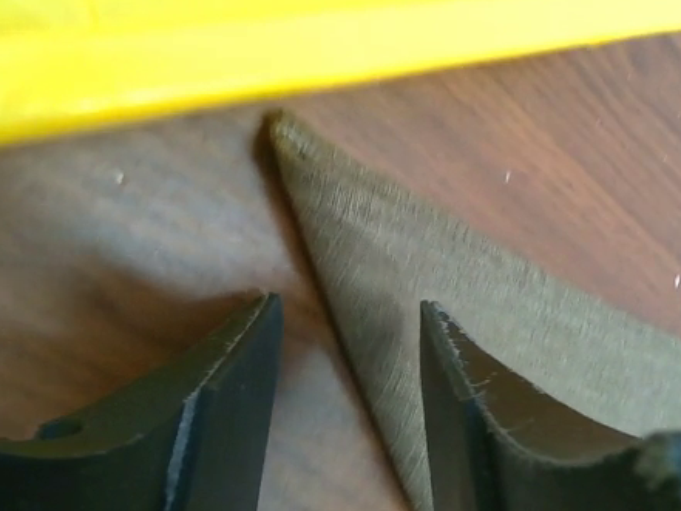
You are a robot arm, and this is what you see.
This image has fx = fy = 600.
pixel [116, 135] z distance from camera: 0.134 m.
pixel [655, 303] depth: 0.239 m.
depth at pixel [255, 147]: 0.150 m.
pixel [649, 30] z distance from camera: 0.128 m.
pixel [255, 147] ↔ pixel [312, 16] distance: 0.069 m.
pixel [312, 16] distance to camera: 0.083 m.
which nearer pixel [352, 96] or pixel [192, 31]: Pixel [192, 31].
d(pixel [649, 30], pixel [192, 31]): 0.105 m.
